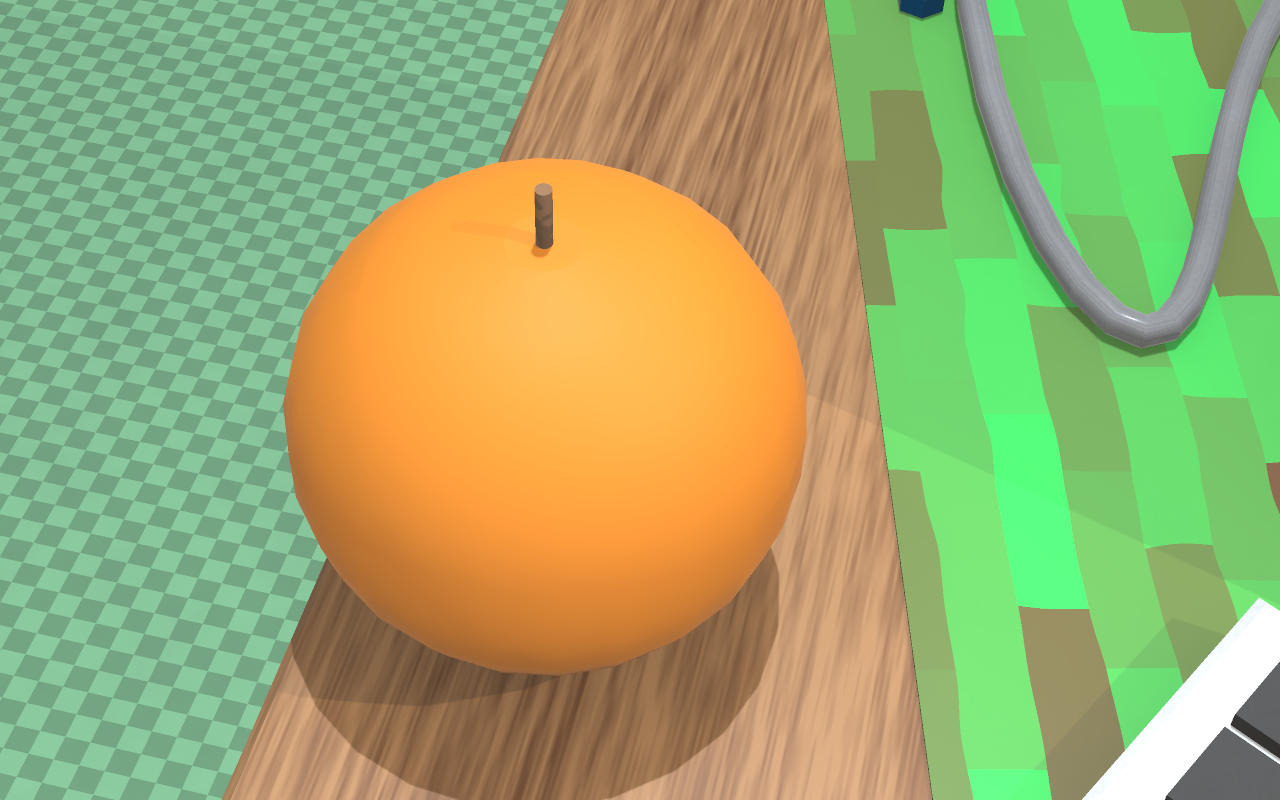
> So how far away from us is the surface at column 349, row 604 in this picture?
32.3 centimeters
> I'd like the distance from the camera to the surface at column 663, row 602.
27.9 centimeters
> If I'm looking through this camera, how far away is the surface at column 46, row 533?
137.6 centimeters
